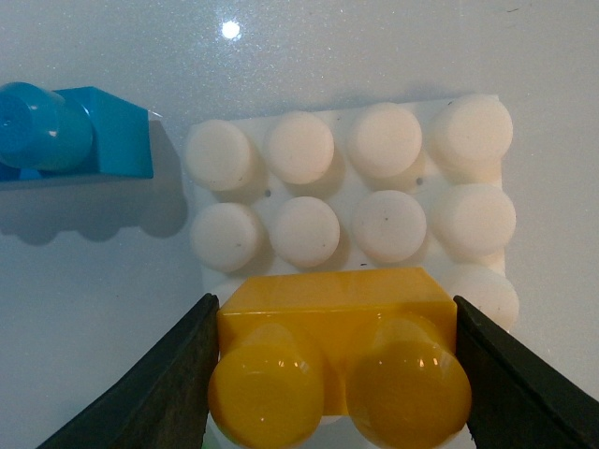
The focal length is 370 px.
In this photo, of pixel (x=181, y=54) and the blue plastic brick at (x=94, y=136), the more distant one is pixel (x=181, y=54).
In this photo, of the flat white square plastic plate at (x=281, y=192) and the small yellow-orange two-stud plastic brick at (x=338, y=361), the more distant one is the flat white square plastic plate.
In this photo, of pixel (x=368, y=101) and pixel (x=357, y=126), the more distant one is pixel (x=368, y=101).
